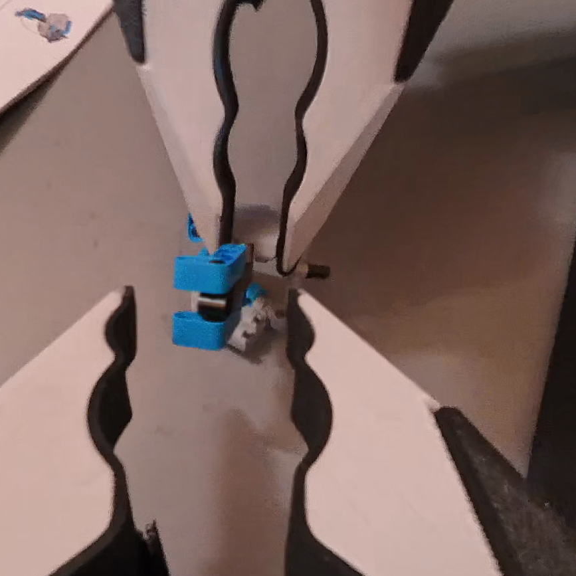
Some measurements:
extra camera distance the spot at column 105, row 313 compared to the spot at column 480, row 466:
31 mm
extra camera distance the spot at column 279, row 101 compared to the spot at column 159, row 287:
83 mm
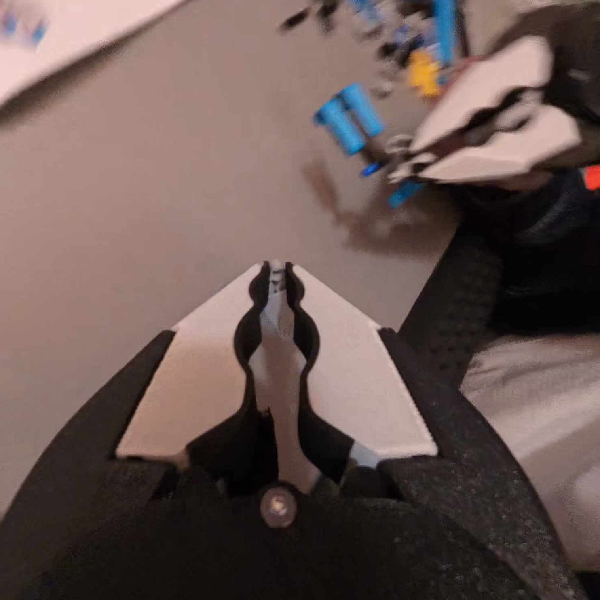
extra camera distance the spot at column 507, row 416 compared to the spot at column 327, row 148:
75 mm
